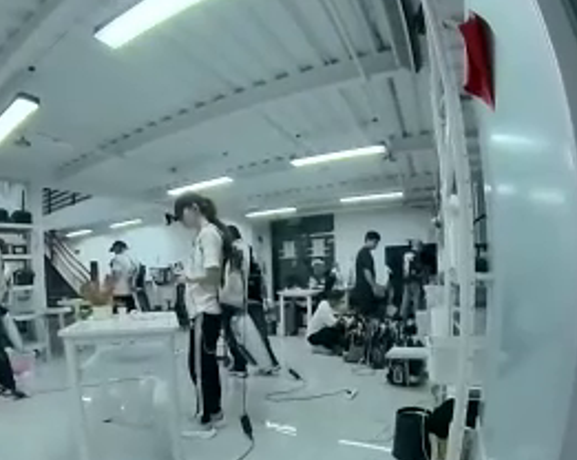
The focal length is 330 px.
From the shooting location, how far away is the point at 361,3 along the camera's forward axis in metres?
2.27

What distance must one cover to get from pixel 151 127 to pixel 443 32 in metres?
3.65

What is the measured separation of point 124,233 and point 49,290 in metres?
1.40

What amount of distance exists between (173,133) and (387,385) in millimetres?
3445

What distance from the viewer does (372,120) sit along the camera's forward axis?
4.13 meters

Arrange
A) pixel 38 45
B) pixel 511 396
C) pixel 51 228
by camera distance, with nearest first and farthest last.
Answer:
pixel 511 396 < pixel 38 45 < pixel 51 228

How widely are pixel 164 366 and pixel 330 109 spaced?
10.753 feet

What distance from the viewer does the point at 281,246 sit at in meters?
4.92

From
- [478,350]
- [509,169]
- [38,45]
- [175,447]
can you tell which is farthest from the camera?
[38,45]

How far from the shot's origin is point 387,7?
1973 millimetres

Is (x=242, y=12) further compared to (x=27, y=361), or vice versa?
(x=27, y=361)

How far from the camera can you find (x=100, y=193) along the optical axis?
427.3 centimetres

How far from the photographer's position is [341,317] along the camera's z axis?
13.623 feet

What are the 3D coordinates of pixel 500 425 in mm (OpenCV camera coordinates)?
(373, 306, 466)

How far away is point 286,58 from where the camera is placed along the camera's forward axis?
292.3 centimetres

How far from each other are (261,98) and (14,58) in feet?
7.06

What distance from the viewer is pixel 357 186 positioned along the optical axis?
473.8 centimetres

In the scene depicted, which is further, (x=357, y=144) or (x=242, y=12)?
(x=357, y=144)

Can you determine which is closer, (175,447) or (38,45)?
(175,447)

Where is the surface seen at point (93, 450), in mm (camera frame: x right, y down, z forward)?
(-1110, 1243, 1441)

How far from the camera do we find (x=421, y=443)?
58.98 inches

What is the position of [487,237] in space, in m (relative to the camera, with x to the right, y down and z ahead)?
(0.451, 0.003, 0.731)

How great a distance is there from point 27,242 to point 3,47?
290.9 centimetres
